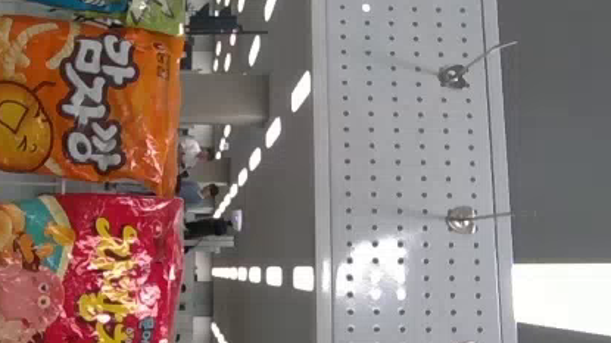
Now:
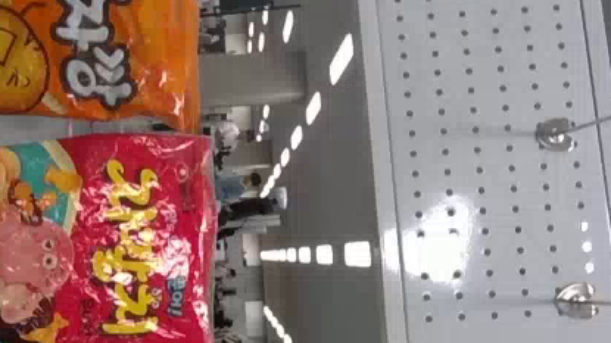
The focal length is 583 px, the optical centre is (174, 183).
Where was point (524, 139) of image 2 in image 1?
[437, 221]
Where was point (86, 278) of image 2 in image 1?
[72, 317]
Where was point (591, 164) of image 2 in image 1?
[487, 246]
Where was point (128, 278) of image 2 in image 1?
[107, 318]
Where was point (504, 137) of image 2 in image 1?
[421, 219]
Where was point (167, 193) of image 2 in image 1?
[144, 247]
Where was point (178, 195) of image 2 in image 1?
[153, 248]
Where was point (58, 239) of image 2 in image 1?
[52, 283]
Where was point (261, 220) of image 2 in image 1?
[215, 240]
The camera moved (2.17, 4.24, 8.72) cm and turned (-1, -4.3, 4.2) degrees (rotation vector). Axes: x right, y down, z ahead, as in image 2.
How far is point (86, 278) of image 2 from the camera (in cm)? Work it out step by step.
In image 1: (72, 317)
Lens distortion: small
With the camera's turn undone = (72, 317) rotated by (1, 4.3, -4.2) degrees = (126, 311)
Parallax in x = 126 - 86 = 40 px
Pixels from centre = 126 - 174 = -48 px
Depth = (focal length * move right - pixels from centre * move ahead) / parallax = (583 * 2.17 - (-48) * 8.72) / 40 = (1265.11 - (-418.56)) / 40 = 1683.67 / 40 = 42.1 cm
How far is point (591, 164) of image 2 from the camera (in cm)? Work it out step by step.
In image 1: (487, 246)
Lens distortion: small
With the camera's turn undone = (487, 246) rotated by (1, 4.3, -4.2) degrees = (549, 213)
Parallax in y = 213 - 164 = 49 px
Pixels from centre = 213 - 183 = 30 px
Depth = (focal length * move down - pixels from centre * move ahead) / parallax = (583 * 4.24 - 30 * 8.72) / 49 = (2471.92 - 261.6) / 49 = 2210.32 / 49 = 45.1 cm
